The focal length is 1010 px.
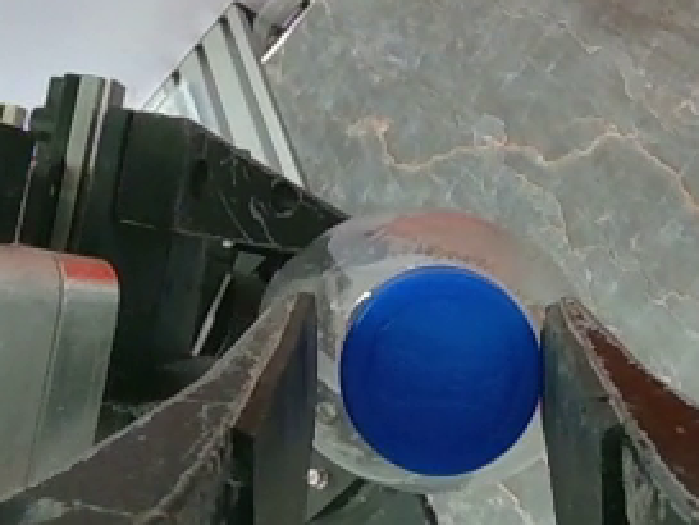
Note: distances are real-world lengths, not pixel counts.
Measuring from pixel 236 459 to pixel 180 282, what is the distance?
12.3cm

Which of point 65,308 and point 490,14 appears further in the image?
point 490,14

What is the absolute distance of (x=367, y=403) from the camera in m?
0.15

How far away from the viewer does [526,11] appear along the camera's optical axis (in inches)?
20.88

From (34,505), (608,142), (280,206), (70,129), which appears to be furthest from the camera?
(608,142)

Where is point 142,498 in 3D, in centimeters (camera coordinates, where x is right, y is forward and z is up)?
(-1.6, 8.2, -1.8)

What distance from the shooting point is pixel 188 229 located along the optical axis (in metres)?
0.20

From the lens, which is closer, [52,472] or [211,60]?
[52,472]

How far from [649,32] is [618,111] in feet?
0.14

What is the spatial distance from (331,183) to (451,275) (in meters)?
0.46

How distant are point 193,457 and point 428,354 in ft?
0.20

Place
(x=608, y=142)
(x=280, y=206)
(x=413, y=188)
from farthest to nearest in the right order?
(x=413, y=188)
(x=608, y=142)
(x=280, y=206)

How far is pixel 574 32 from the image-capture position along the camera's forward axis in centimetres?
50.0

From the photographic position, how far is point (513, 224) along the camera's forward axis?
0.49 m

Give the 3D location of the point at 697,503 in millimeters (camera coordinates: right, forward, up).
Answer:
(26, 74, -18)

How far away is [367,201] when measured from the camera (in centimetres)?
57.4

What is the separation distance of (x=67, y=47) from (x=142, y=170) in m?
0.64

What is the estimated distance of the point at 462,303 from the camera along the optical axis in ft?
0.47

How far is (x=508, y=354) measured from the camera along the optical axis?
144mm

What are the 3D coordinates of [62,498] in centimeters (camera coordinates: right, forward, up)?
(-2.2, 8.3, -1.8)

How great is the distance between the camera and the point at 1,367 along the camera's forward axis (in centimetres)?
13.7

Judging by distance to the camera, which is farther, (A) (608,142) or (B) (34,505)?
(A) (608,142)

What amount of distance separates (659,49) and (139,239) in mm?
330
